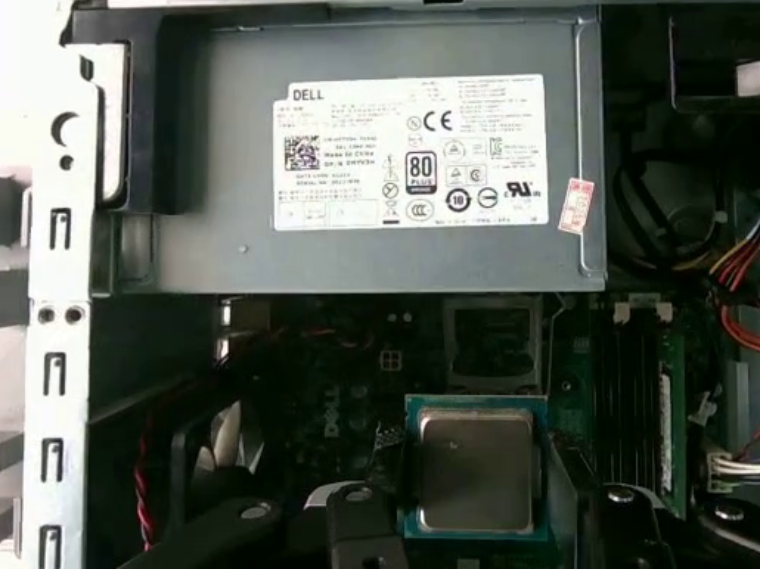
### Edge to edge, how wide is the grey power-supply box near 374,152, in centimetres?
about 7.9 cm

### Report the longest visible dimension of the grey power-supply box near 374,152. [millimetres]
about 121 mm

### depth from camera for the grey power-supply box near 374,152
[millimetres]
about 167 mm

